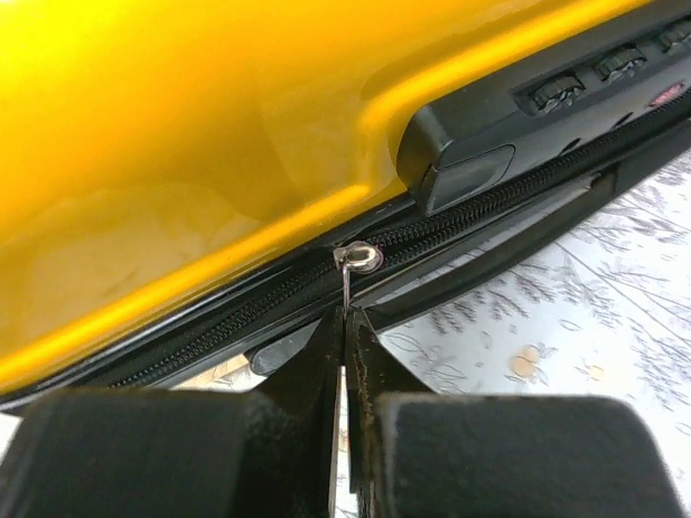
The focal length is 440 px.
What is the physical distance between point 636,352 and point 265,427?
0.925ft

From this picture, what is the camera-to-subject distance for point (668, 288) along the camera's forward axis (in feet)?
0.855

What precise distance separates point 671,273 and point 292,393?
27.9cm

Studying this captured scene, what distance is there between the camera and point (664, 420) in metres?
0.240

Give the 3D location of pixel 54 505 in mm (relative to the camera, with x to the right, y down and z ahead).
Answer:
(-20, 17, 29)

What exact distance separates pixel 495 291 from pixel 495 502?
24.8cm

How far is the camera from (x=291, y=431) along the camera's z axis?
4.4cm

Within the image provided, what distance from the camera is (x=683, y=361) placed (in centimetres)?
24.8

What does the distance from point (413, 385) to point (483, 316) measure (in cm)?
19.1

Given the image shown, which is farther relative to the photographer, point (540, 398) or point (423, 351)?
point (423, 351)

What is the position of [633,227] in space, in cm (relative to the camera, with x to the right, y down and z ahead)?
(18.1, -2.0, 27.3)

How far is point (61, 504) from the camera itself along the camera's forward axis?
0.029 metres

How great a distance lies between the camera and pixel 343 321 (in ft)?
0.423

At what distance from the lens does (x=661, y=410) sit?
241mm

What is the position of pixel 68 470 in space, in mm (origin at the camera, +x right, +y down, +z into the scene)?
(-20, 15, 31)

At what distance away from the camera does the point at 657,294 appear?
0.853ft

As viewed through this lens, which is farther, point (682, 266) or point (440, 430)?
point (682, 266)

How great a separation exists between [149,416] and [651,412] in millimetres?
289

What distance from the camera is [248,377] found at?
9.96 inches
